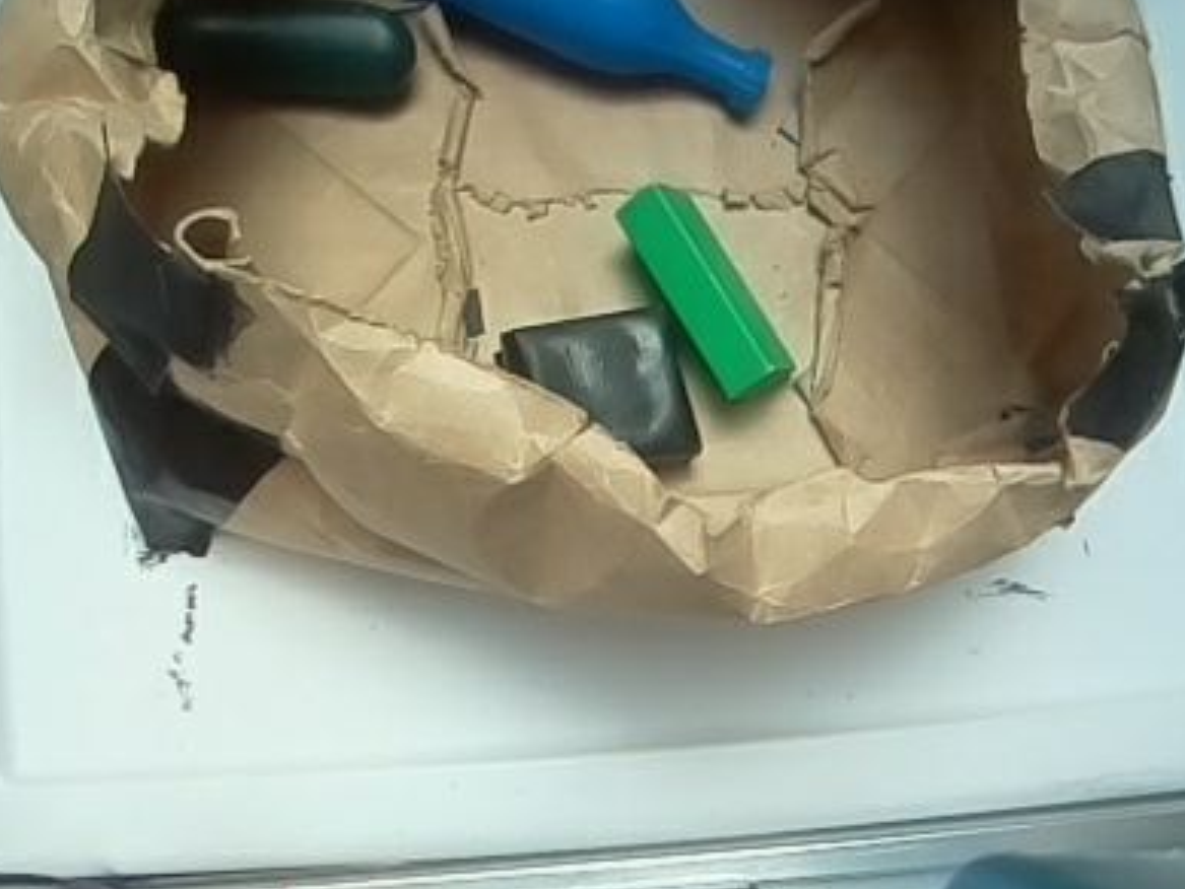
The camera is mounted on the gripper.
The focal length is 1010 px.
Along the image's vertical axis, the black square pouch is displaced from the white board at (504,704) in this direction: up.
Considering only the image's vertical axis, the way the green block at (702,290) lies from the white board at (504,704) is up.
Relative to the white board at (504,704), the green block at (702,290) is on the right in the image.
